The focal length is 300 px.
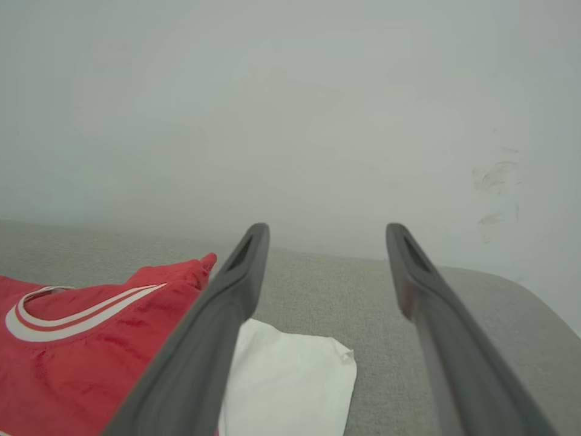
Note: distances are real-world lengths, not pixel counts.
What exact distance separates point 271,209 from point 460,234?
0.410m

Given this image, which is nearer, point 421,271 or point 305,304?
point 421,271

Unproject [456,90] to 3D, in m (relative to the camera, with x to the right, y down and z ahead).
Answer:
(0.297, -0.229, 0.491)

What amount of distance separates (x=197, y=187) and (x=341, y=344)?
1.551ft

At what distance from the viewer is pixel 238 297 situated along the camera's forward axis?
8.4 centimetres

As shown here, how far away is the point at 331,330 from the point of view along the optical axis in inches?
11.72

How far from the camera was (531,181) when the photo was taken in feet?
1.734

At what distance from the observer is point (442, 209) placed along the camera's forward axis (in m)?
0.579

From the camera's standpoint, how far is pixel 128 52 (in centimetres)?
56.2

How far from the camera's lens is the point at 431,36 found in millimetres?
467

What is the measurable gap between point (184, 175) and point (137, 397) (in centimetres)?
62.1

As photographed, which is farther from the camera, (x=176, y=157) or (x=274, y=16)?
(x=176, y=157)

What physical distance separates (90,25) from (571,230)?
103.5 cm

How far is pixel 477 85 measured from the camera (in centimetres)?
48.3

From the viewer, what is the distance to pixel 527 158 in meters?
0.514

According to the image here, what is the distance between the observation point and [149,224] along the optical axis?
69.5 cm

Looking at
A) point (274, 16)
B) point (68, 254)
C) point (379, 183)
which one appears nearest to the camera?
point (68, 254)

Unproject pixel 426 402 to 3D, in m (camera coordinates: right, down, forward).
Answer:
(0.111, 0.152, 0.228)

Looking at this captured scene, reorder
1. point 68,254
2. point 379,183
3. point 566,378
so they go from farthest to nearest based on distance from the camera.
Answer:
point 379,183, point 68,254, point 566,378

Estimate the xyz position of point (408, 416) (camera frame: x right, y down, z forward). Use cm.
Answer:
(9.1, 15.5, 21.8)

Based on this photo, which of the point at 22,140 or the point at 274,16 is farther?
the point at 22,140

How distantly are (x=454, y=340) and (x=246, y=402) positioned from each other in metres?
0.212

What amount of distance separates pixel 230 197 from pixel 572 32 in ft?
2.279
